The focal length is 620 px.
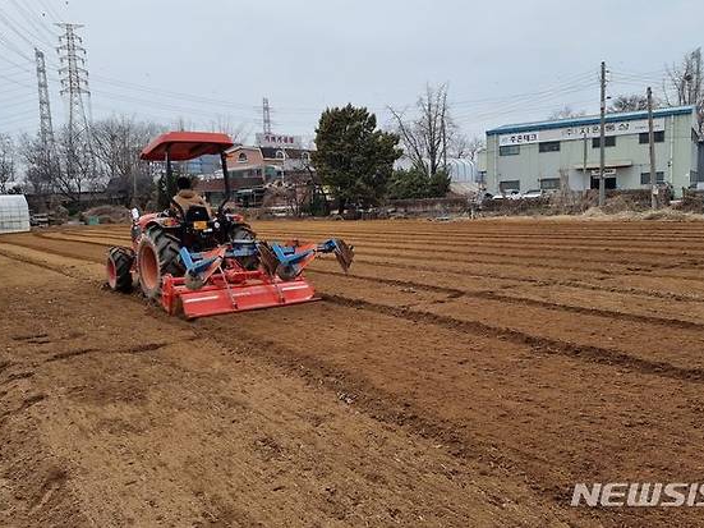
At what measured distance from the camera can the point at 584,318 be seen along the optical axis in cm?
666

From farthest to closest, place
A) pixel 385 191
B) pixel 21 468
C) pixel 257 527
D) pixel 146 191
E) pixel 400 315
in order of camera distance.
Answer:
pixel 146 191 > pixel 385 191 > pixel 400 315 > pixel 21 468 > pixel 257 527

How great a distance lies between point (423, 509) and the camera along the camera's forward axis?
9.54 ft

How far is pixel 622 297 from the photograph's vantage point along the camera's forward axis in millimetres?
7847

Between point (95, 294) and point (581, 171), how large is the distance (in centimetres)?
5184

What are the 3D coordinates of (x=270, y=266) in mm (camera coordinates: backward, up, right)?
(-7710, -32, -1016)

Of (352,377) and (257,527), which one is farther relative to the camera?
(352,377)

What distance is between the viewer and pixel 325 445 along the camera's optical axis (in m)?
3.65

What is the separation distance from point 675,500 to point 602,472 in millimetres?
353

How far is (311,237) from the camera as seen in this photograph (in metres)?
22.3

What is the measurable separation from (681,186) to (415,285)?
47.1 metres

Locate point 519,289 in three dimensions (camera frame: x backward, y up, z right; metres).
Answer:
(-8.69, -0.35, 2.30)

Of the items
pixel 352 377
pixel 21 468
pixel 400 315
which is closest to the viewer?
pixel 21 468

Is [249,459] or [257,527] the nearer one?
[257,527]

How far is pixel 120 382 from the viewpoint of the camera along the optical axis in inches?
194

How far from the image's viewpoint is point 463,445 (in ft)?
11.7

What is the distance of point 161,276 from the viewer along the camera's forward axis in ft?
26.0

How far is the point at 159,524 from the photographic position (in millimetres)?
2828

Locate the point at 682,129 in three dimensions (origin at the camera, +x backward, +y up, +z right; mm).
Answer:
(-49565, 10404, 25621)

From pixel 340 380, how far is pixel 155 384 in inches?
57.9

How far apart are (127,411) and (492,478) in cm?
253

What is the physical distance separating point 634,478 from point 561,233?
53.8 ft

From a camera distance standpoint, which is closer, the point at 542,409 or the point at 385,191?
the point at 542,409
